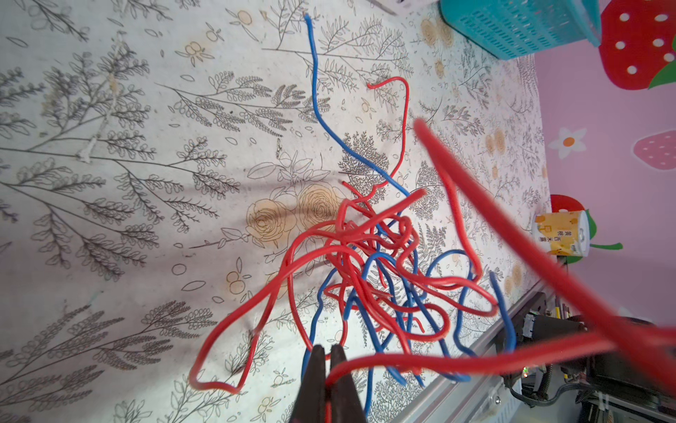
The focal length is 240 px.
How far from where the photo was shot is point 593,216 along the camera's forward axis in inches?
20.19

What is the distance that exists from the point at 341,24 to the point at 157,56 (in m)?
0.14

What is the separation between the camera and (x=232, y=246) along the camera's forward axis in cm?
14.1

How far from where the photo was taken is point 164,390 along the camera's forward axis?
0.12 m

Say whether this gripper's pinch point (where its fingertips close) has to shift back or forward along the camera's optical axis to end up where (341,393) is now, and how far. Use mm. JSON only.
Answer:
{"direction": "back", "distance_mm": 26}

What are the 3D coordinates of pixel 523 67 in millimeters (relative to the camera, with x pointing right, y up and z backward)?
(378, 279, -456)

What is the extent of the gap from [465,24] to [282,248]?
342 millimetres

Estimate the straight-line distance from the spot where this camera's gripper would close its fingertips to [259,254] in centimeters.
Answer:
7.7

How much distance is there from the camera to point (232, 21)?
14.7 centimetres

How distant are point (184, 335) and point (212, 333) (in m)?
0.01

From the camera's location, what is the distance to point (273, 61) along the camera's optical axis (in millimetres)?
161

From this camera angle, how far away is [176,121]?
12.8cm

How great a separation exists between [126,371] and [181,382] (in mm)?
25

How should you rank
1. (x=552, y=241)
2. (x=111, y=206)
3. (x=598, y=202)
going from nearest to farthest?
(x=111, y=206) → (x=552, y=241) → (x=598, y=202)

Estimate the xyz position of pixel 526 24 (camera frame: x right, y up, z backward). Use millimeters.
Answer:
(240, 223, -286)

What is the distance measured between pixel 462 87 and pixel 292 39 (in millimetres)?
253

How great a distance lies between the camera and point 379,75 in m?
0.22

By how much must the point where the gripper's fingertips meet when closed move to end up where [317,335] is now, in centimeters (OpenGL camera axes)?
(-0.7, -2.5, -7.6)

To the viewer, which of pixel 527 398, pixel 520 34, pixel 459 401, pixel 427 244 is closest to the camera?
pixel 427 244

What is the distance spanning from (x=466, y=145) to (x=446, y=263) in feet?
0.50

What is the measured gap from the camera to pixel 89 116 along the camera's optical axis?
10.8 cm

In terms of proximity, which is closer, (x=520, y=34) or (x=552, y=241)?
(x=520, y=34)

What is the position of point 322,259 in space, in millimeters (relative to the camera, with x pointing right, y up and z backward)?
(-5, -26, -175)

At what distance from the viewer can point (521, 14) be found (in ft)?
0.88

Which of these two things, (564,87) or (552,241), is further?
(564,87)

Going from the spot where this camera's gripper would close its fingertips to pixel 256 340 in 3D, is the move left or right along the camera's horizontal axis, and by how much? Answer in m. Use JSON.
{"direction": "left", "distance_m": 0.043}

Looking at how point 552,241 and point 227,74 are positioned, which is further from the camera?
point 552,241
